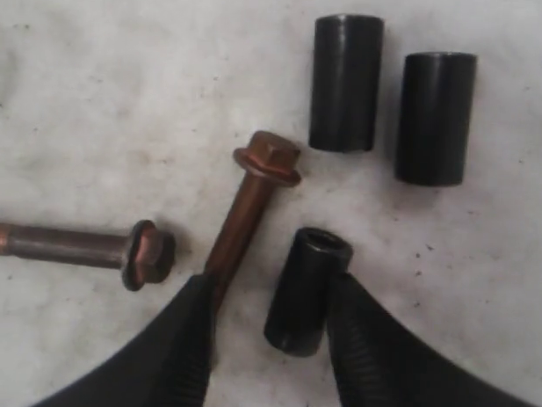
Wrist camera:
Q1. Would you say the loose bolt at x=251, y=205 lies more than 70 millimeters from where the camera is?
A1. Yes

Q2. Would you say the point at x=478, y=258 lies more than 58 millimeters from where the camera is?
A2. Yes

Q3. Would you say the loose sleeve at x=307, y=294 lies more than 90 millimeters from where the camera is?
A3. Yes

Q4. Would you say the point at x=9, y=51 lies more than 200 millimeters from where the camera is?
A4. No

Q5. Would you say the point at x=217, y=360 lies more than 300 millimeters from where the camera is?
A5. No

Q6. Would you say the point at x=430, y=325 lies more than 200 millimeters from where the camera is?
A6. No

